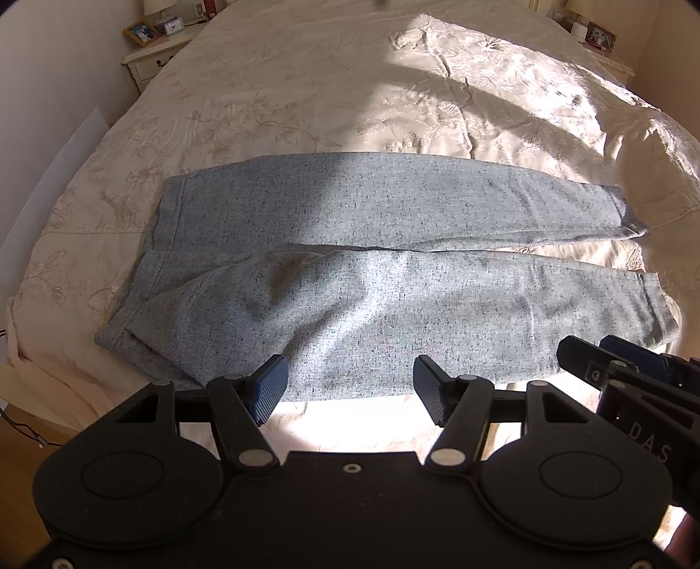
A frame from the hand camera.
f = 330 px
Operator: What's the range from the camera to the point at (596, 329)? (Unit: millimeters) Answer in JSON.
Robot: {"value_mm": 347}
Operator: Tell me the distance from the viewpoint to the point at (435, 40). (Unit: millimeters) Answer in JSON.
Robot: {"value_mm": 781}
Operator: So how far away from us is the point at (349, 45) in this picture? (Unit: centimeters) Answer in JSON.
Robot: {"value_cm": 73}
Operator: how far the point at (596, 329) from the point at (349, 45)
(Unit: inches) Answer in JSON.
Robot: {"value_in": 35}
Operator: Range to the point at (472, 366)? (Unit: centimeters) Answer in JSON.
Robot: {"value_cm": 33}
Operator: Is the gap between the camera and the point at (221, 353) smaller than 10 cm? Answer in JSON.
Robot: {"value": false}
